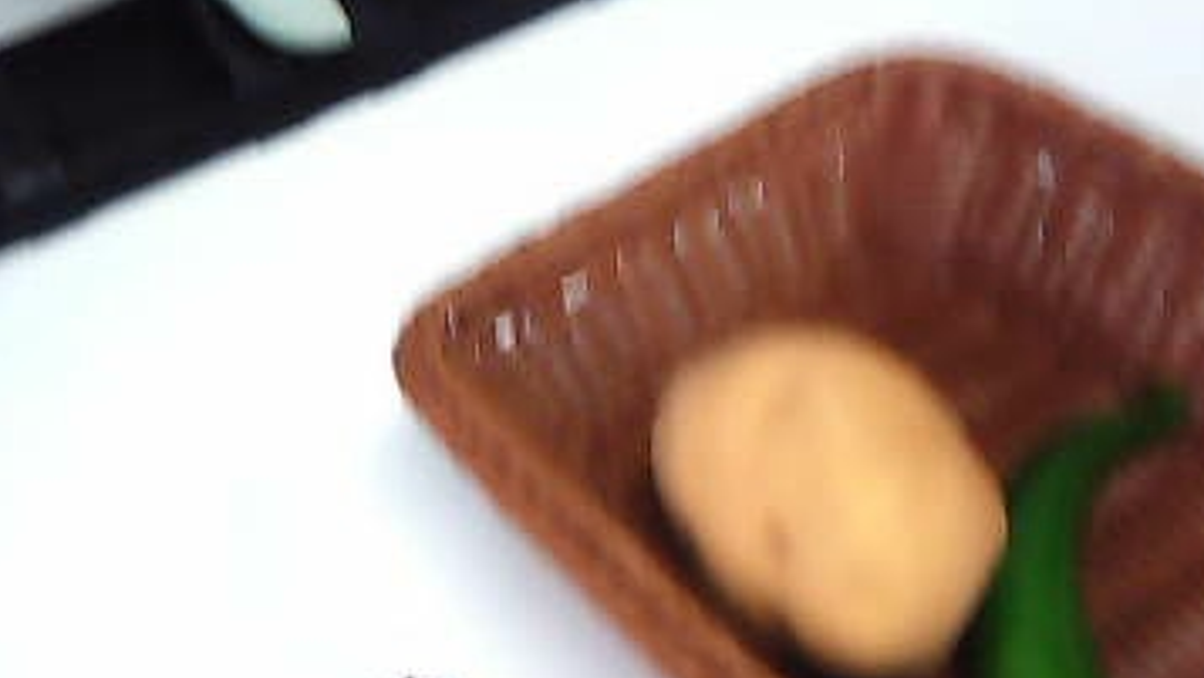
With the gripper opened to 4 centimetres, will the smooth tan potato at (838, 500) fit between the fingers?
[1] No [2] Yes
1
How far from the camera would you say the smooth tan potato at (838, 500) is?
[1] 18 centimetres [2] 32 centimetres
2
